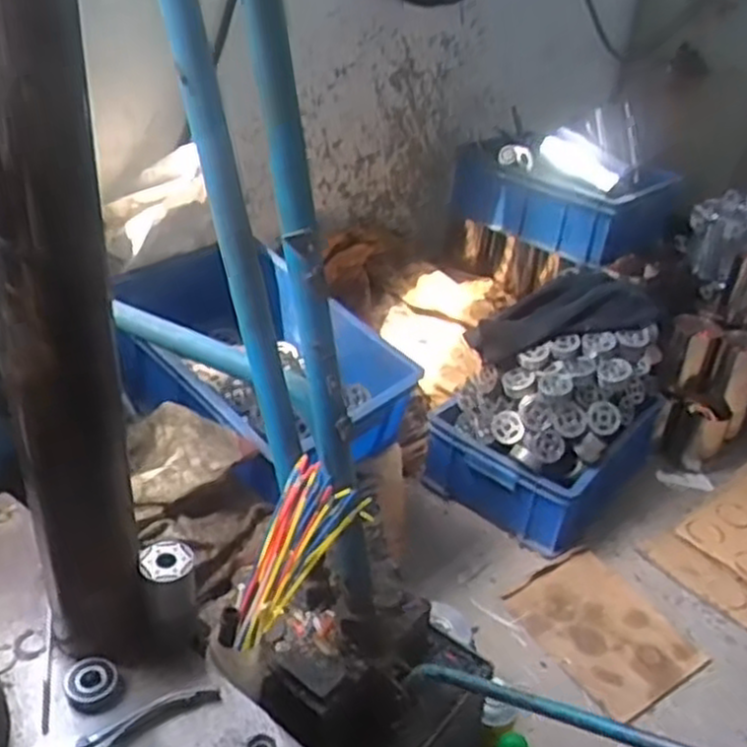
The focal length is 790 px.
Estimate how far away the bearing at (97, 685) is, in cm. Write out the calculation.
Edge pixels: (63, 685), (123, 685)
Real span: about 4.2 cm
Apparent span = 123 - 63 = 60 px
Depth = focal length * real span / apparent span = 790 * 4.2 / 60 = 55.3 cm
